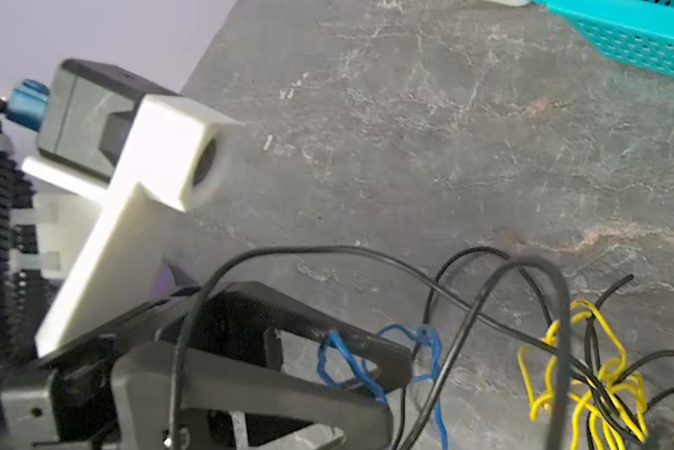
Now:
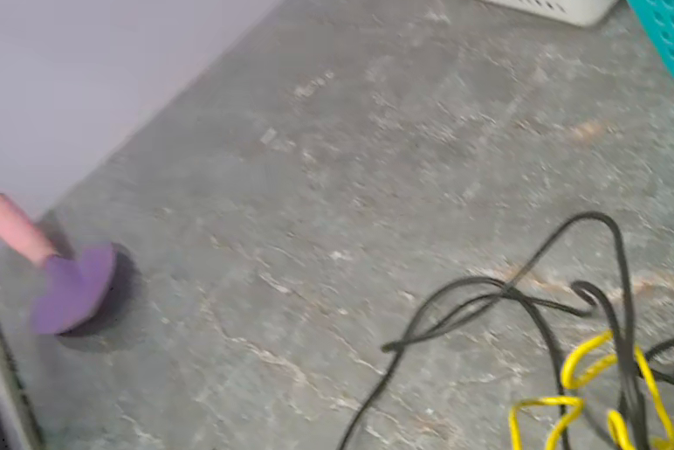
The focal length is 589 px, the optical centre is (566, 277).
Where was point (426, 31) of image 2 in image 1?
[383, 21]
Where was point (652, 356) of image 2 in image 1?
[612, 295]
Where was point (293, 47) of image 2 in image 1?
[264, 49]
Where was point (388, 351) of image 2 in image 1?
[417, 315]
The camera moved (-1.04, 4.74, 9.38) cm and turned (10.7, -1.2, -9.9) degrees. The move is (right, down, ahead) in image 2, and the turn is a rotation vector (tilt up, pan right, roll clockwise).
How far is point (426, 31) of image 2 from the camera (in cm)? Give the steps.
In image 1: (383, 21)
Lens distortion: small, but non-square pixels can throw off triangulation
Depth ~ 47.3 cm
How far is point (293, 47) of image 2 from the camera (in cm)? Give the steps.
In image 1: (264, 49)
Lens distortion: small, but non-square pixels can throw off triangulation
Depth ~ 53.0 cm
